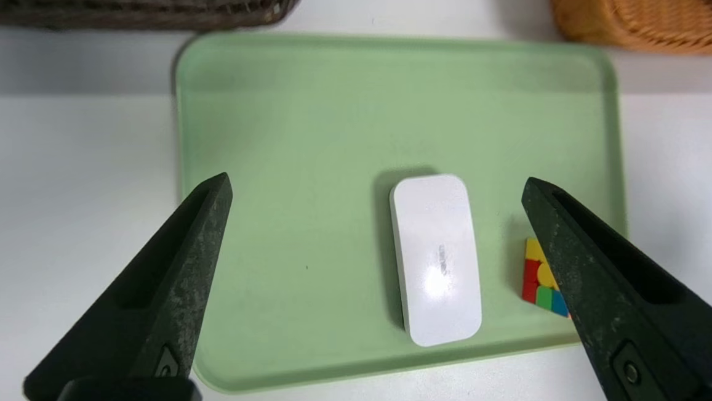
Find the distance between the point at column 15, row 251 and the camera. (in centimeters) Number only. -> 27.0
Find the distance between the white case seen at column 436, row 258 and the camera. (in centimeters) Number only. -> 30.2
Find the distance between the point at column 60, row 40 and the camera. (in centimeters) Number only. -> 28.1
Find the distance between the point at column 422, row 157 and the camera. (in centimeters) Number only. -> 33.7
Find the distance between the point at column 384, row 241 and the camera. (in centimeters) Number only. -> 32.7
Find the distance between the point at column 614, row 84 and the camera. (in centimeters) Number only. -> 37.3
